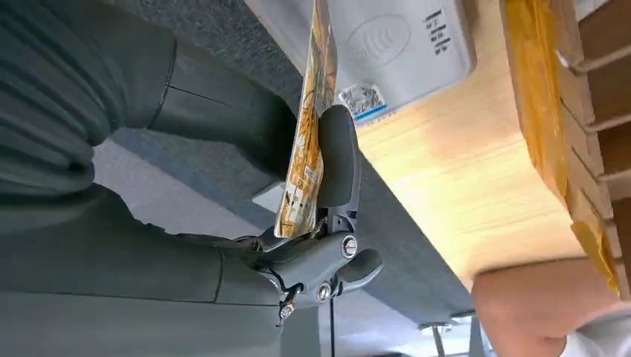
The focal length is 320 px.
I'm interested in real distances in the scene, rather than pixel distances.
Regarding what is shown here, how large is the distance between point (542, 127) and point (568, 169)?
28 mm

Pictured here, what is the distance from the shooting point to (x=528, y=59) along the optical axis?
0.157 metres

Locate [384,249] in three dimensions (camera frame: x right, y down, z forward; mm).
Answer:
(434, 437, 2045)

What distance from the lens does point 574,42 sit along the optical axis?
0.386ft

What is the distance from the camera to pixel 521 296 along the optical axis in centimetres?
43.5

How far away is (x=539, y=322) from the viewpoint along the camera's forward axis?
426 millimetres

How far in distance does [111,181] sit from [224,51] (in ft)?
2.994

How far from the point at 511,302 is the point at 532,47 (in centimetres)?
40.8

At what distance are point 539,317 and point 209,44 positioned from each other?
1005mm

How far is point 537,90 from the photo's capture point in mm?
161

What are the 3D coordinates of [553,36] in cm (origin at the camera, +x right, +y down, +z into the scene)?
(9.4, -5.7, 12.7)

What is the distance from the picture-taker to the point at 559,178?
0.593 feet

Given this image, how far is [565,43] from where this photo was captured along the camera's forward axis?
0.120 meters

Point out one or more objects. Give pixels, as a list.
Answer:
- yellow patterned card (309,126)
- sensor (402,44)

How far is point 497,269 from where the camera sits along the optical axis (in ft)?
1.536
